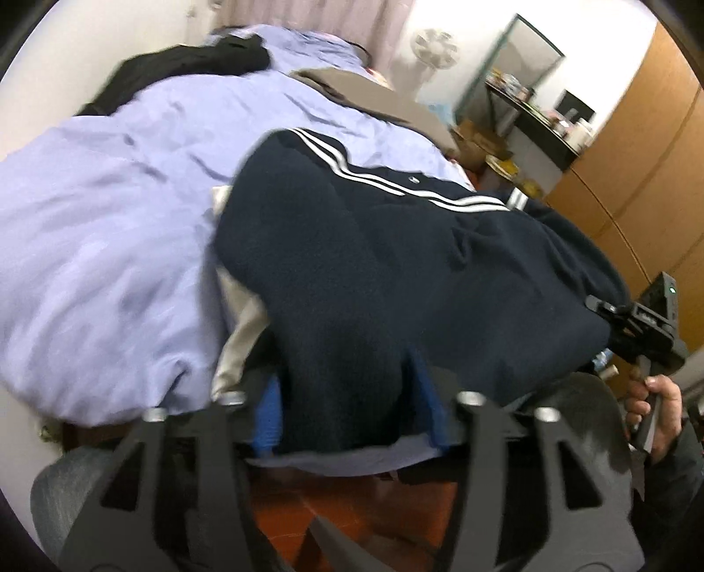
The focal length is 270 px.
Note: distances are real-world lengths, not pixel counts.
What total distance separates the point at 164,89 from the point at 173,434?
53.5 cm

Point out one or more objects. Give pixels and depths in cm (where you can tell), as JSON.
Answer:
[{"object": "fan", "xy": [435, 49]}, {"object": "wooden wardrobe", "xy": [651, 154]}, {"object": "dark navy sweater", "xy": [396, 264]}, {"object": "cluttered shelf", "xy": [541, 119], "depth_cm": 112.3}, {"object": "lilac duvet", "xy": [110, 220]}, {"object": "black garment", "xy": [185, 66]}]

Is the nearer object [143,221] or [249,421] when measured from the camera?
[249,421]

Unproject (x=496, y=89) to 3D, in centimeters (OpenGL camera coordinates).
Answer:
(104.6, 138.9, -133.0)

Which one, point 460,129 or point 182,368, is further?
point 460,129

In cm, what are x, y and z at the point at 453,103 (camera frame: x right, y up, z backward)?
(84.4, 147.4, -171.3)

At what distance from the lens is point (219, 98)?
369mm

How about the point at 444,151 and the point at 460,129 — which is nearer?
the point at 444,151

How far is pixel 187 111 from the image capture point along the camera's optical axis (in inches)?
12.33

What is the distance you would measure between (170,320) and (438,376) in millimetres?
164

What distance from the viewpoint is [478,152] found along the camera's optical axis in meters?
1.69

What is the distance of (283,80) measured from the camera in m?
0.55

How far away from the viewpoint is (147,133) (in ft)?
0.85

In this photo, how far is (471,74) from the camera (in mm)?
1467

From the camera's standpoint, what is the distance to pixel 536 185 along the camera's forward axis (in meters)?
1.62

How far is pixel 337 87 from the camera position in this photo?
59.9 cm

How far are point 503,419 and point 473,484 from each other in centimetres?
2.9

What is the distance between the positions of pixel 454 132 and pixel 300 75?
1.48 metres
